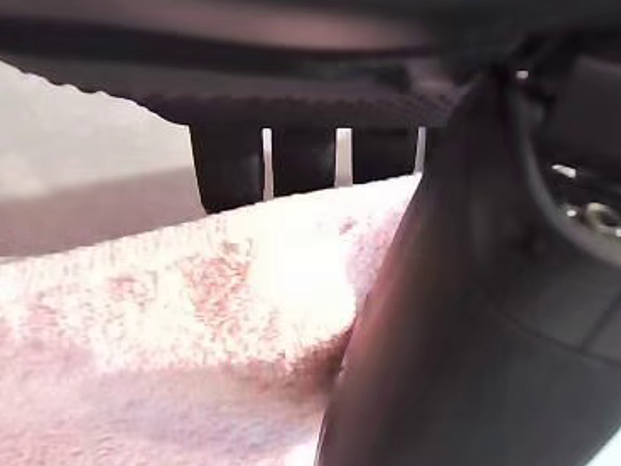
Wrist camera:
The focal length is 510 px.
[request] Compare the depth of the spot at 124,142 and the spot at 196,284; which is closer to the camera?
[reply] spot at 196,284
[request] How much farther into the scene does the spot at 132,330 lie than the spot at 483,319? (Unit: mm)
[reply] 84
[request] What distance is the spot at 176,377 from the camera at? (Unit: mm)
[reply] 140
[request] I'd like to know the distance between the spot at 196,284 and the spot at 132,330. (Unit: mm)
[reply] 22
[request] How far away from the viewer does the spot at 510,397 sit? (Unit: mm)
[reply] 58
